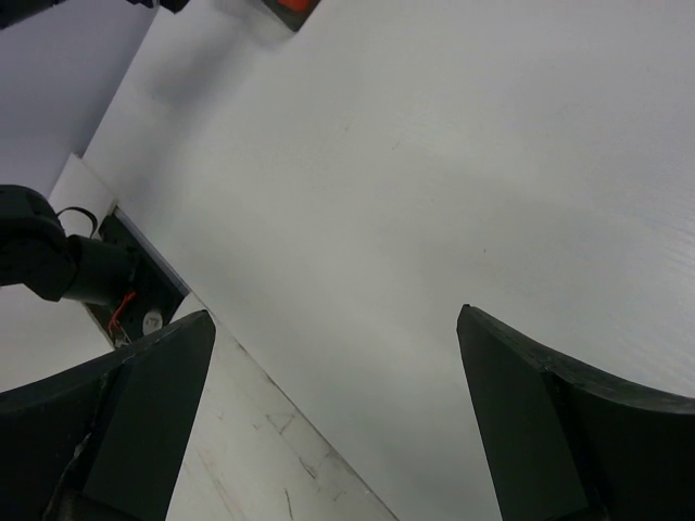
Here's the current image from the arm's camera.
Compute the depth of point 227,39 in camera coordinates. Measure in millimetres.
471
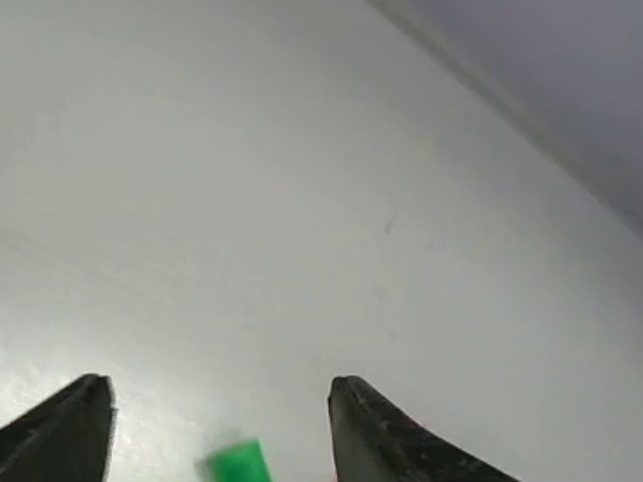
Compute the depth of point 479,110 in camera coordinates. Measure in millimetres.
626
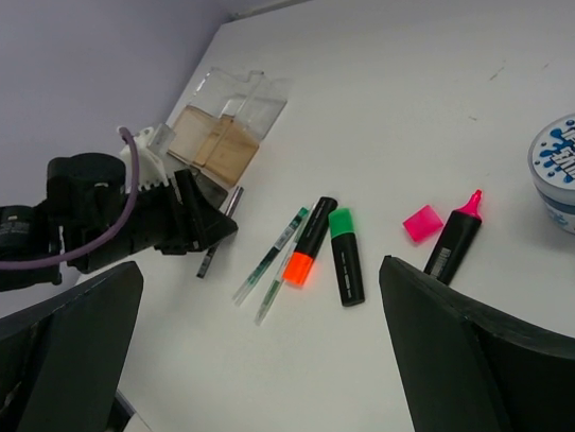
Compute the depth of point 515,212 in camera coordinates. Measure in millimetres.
355
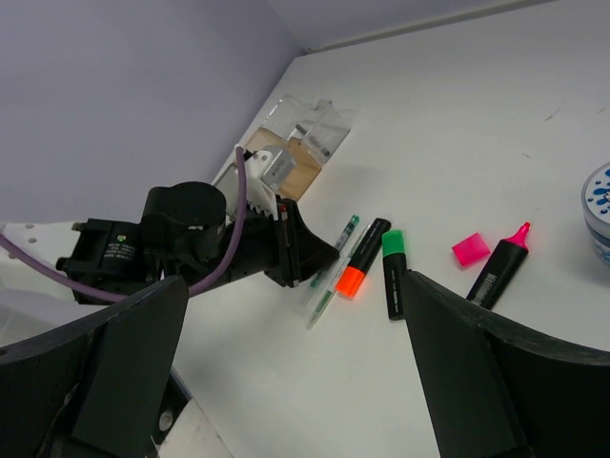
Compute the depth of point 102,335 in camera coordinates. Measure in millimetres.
88
